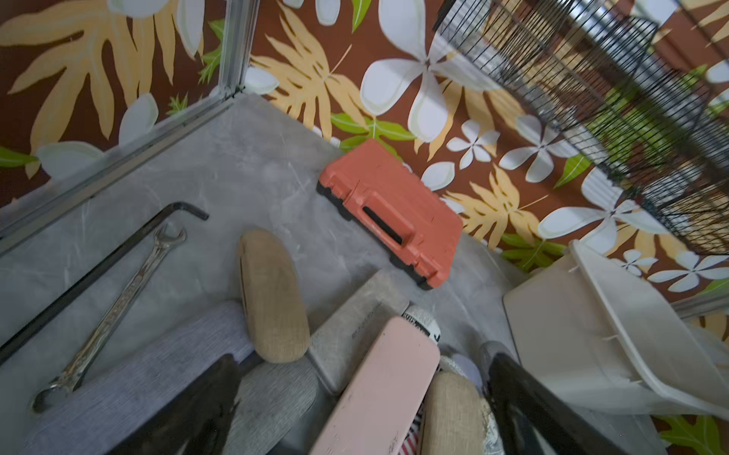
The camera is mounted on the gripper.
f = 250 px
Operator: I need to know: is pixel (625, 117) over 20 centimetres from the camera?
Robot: Yes
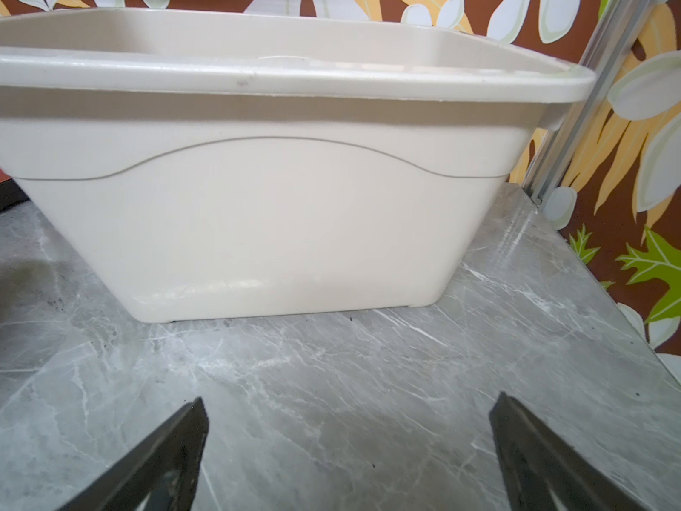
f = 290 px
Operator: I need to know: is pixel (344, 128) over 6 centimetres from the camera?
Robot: Yes
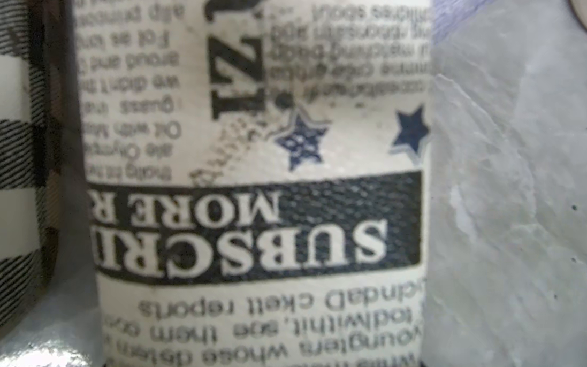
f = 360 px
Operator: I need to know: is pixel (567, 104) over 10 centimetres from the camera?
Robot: Yes
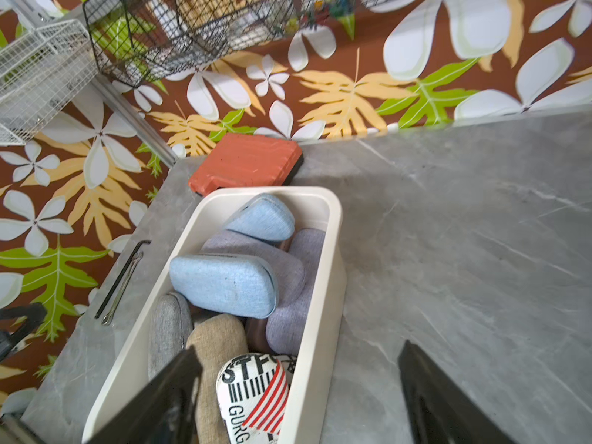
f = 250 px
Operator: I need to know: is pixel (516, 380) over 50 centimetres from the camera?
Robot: No
